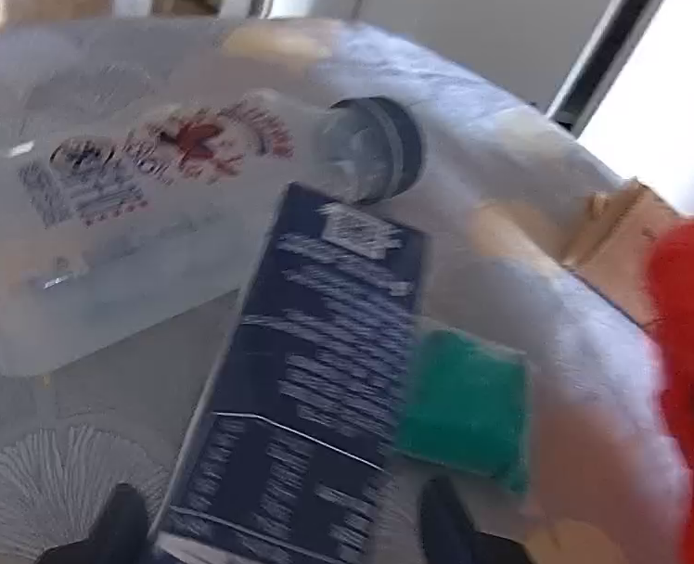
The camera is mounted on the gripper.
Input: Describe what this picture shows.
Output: A gripper is at a dark blue box with pale printing, above a patterned tabletop that also holds a clear capped bottle lying on its side, a green packet and a brownish-orange object, with something bright red at the right edge.
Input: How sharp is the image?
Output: Rather blurry
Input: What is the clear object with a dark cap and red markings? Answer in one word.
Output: Bottle
Input: How far is the point at x=430, y=370 located from the dark blue carton at x=289, y=424?
Output: 2.6 in
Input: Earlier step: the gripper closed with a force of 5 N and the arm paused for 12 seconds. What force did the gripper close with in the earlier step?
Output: 5 N
